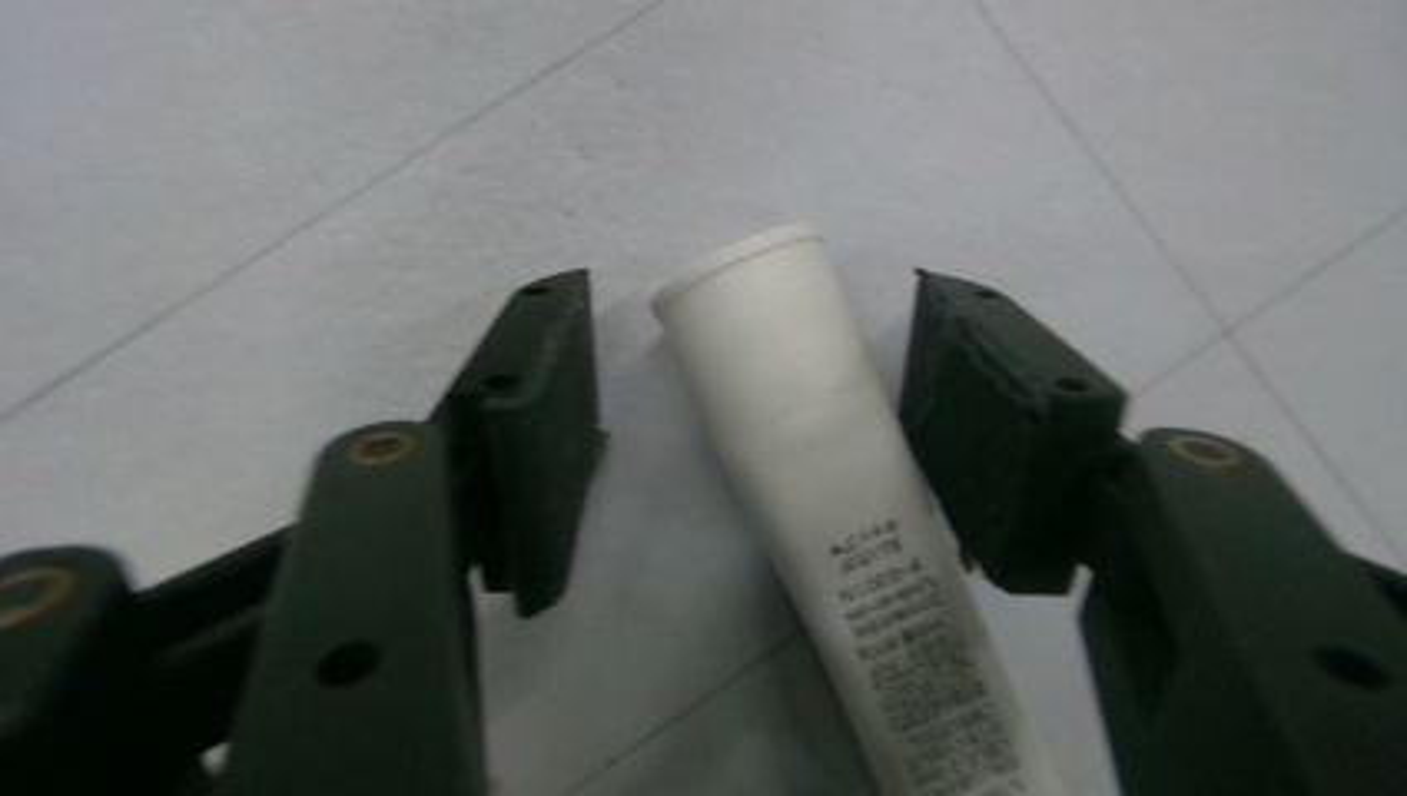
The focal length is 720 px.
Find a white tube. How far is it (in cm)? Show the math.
Pixel: (754, 316)
Endpoints: (779, 569), (931, 502)
Size in the image = sqrt((931 - 779)^2 + (569 - 502)^2) = 166 px
True size ≈ 2.0 cm
Depth = focal length * true size / size in the image = 720 * 2.0 / 166 = 8.7 cm
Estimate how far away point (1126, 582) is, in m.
0.068
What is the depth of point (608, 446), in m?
0.105
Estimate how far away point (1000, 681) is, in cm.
8.5
